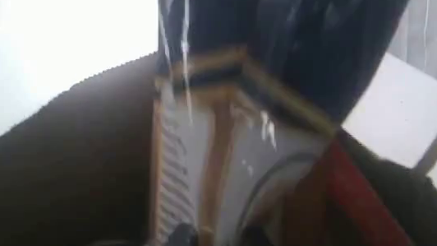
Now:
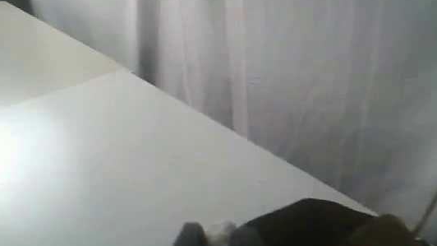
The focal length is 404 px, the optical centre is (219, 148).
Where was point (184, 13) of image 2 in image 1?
out of view
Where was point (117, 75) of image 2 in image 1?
out of view
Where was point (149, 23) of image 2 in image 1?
out of view
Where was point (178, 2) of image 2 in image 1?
out of view
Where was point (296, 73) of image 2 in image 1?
out of view
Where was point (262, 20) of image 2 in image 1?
out of view
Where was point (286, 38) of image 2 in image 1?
out of view
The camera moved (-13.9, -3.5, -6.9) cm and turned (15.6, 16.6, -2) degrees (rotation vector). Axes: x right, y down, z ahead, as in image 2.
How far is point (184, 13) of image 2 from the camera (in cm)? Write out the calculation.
Same point in image 1: out of view, so can't triangulate
Estimated depth: about 102.6 cm
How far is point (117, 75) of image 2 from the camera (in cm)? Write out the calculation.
Same point in image 1: out of view, so can't triangulate
Estimated depth: about 109.2 cm
